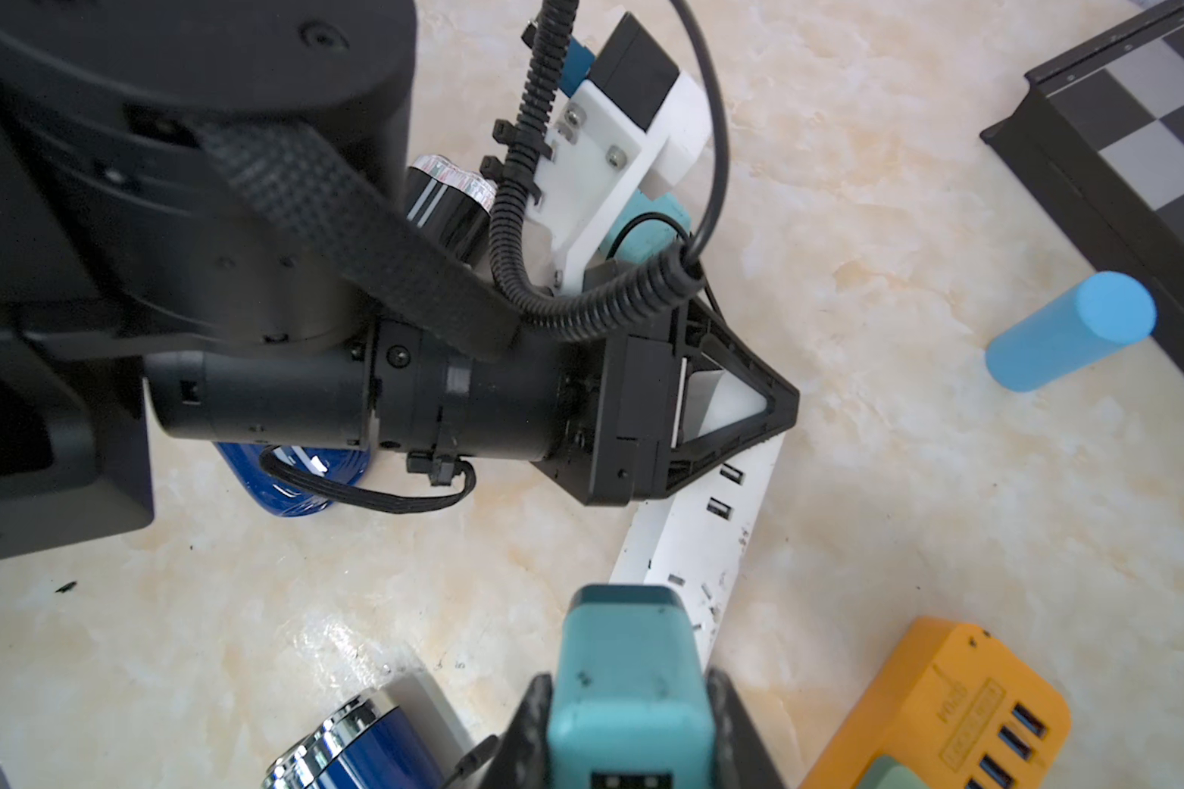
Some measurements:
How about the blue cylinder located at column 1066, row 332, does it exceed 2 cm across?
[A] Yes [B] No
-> A
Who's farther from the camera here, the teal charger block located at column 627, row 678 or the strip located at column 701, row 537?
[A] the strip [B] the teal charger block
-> A
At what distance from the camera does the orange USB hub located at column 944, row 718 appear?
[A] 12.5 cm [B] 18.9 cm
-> B
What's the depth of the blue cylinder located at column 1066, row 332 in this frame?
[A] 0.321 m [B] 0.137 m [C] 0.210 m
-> C
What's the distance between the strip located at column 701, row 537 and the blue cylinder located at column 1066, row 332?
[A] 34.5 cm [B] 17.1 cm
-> B
